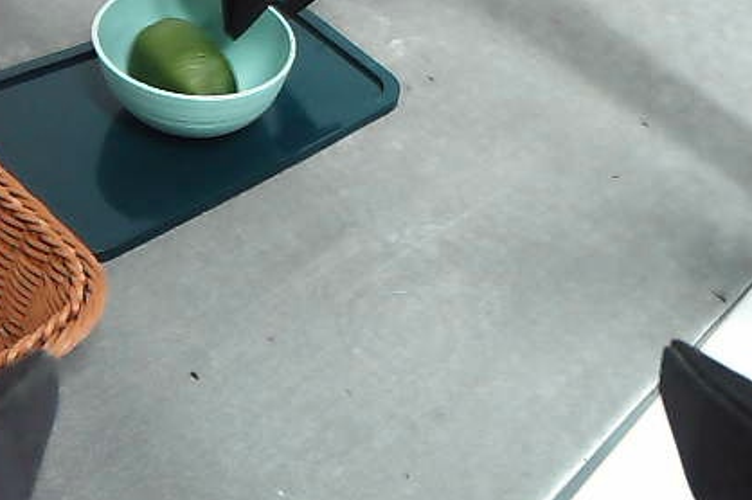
Input: To get to the dark tray at (123, 180), must the teal bowl at (263, 54) move right or left in the picture? Return JSON.
Output: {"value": "left"}
Input: is the dark tray at (123, 180) down or up from the teal bowl at (263, 54) in the frame
Return JSON.
Output: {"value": "down"}
